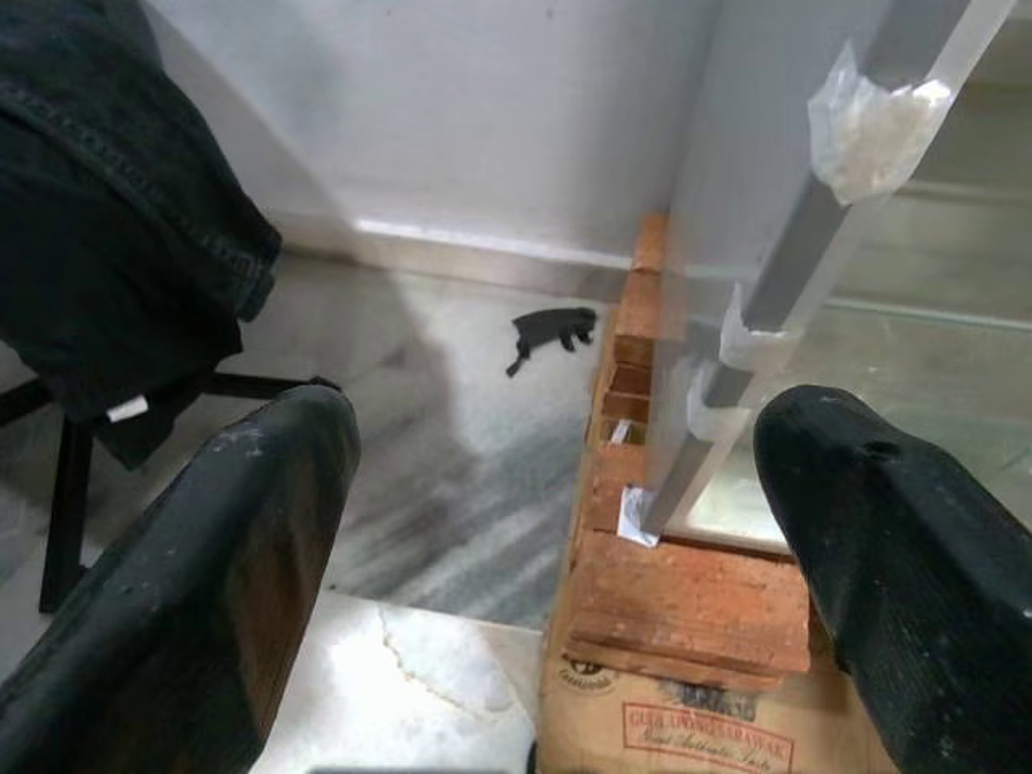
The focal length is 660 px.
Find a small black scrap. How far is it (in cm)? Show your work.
Location: (542, 326)
Edge pixels: (516, 346), (595, 313)
Apparent size = √((595 - 516)² + (346 - 313)²) = 86 px
Actual size ≈ 12.8 cm
Depth = focal length × actual size / apparent size = 660 × 12.8 / 86 = 98.2 cm
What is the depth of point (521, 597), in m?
0.78
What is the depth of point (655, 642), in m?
0.58
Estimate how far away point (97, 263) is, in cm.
43.8
